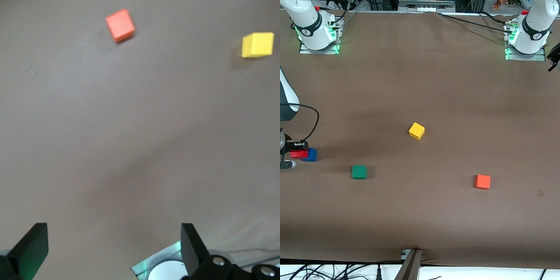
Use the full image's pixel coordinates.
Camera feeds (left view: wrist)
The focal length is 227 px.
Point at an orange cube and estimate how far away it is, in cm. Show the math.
Position in the image: (120, 25)
Edges: (109, 30), (132, 21)
Apparent size = sqrt((132 - 109)**2 + (30 - 21)**2) = 25 px
Physical size ~ 5.5 cm
Depth = focal length * physical size / apparent size = 227 * 5.5 / 25 = 49.9 cm
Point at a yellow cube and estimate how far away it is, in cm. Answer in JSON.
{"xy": [258, 45], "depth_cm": 53.2}
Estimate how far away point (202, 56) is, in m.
0.580
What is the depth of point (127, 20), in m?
0.504
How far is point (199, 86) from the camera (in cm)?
59.6
